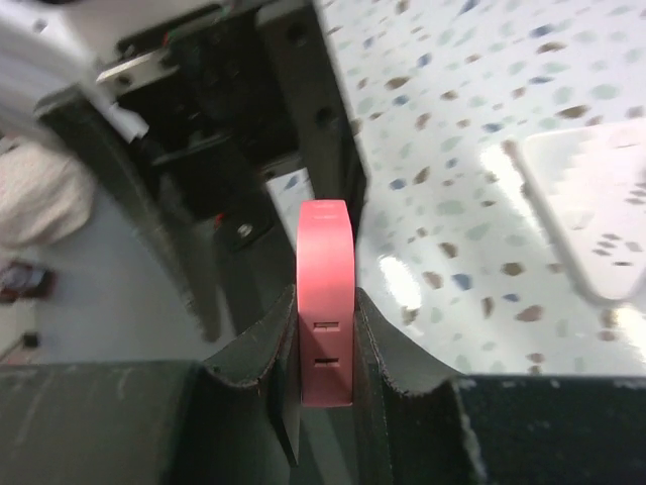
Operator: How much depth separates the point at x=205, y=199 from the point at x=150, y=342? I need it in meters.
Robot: 0.31
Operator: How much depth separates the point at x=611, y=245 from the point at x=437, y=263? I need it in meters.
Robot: 0.09
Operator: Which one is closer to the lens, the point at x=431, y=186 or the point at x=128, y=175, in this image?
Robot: point at x=128, y=175
